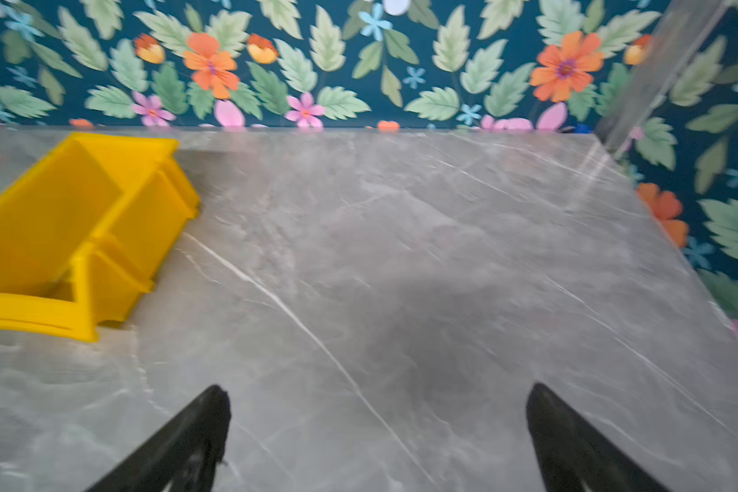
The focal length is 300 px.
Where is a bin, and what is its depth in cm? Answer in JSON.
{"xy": [51, 262], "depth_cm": 29.1}
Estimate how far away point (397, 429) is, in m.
0.220
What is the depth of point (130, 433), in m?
0.225
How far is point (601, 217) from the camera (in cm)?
33.5
